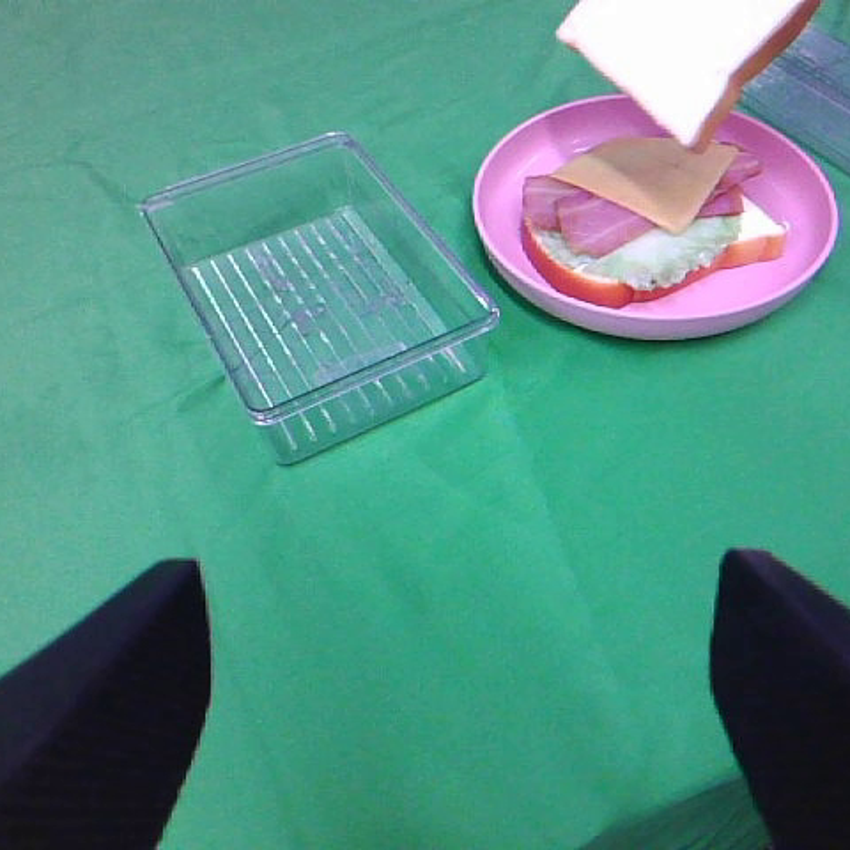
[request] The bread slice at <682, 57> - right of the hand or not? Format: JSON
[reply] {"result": true}
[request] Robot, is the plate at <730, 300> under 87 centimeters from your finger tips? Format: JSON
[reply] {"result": true}
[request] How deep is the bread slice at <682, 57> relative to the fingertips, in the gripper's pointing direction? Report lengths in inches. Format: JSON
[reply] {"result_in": 14.1}
